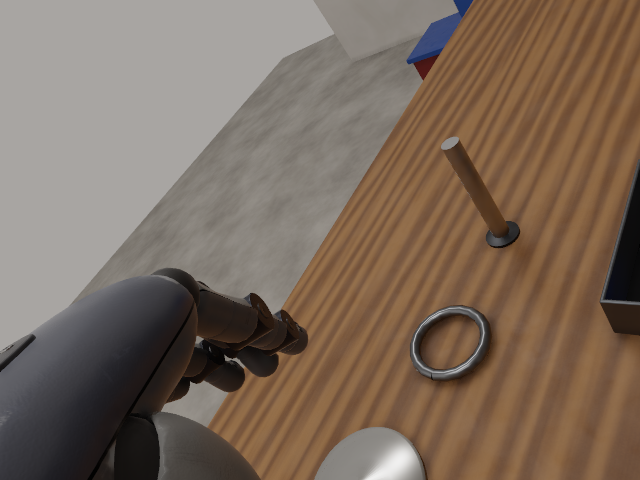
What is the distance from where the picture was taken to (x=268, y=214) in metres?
3.281

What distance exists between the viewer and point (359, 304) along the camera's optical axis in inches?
33.57

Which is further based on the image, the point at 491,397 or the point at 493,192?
the point at 493,192

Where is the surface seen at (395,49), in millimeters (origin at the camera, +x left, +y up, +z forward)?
(-610, 1539, 3991)

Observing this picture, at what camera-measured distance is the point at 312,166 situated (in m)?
3.389

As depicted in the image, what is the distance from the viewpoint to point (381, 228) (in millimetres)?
968

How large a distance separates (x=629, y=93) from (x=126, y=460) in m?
0.950

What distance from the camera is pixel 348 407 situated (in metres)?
0.713

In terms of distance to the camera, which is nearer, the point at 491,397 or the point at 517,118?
the point at 491,397

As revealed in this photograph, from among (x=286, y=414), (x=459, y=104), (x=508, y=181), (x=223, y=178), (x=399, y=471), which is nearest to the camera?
(x=399, y=471)

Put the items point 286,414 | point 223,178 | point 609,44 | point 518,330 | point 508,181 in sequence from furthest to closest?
point 223,178 > point 609,44 > point 508,181 > point 286,414 > point 518,330

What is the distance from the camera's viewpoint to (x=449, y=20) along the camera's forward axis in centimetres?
303.2

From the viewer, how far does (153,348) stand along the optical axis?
0.106 m

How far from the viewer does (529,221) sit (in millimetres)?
751

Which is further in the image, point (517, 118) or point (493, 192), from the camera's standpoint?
point (517, 118)

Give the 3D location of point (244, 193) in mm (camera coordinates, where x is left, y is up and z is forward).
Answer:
(580, 357, 3796)

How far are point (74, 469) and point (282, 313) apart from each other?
0.130 m

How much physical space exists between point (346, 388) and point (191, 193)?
13.427 ft

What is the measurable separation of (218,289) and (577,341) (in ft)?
8.435

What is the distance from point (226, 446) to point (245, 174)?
4059 mm

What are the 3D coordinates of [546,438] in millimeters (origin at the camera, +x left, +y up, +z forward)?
(-241, -211, 526)

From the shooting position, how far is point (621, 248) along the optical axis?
22.37 inches

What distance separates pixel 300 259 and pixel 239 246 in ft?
2.290
